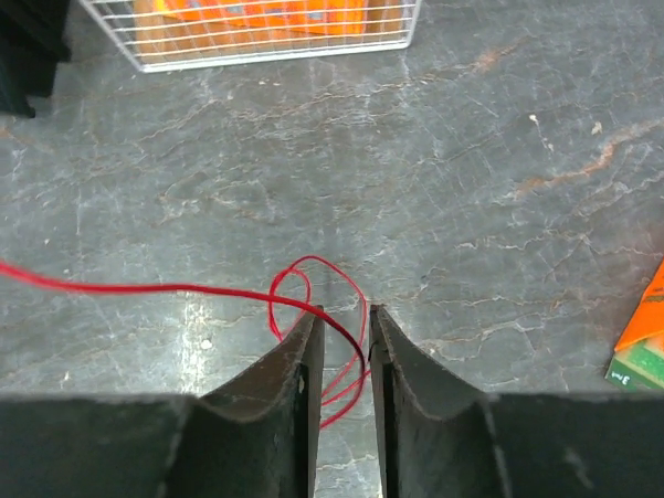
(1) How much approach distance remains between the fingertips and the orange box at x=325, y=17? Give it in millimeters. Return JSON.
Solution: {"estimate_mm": 227}
